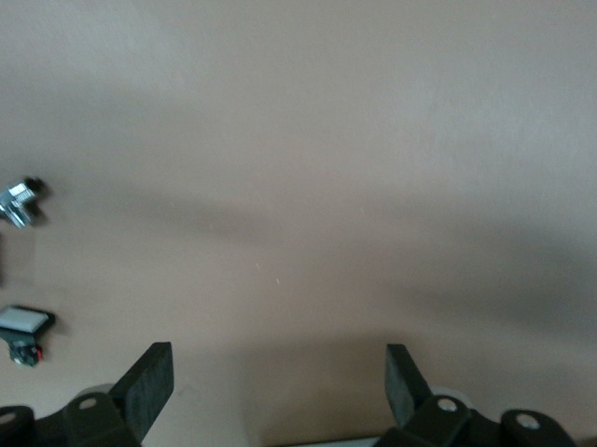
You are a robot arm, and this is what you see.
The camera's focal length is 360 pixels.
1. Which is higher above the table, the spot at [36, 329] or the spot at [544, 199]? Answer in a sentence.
Of the spot at [36, 329] and the spot at [544, 199], the spot at [36, 329] is higher.
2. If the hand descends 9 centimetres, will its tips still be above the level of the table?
Yes.
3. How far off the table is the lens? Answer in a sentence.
The camera is 34 centimetres above the table.
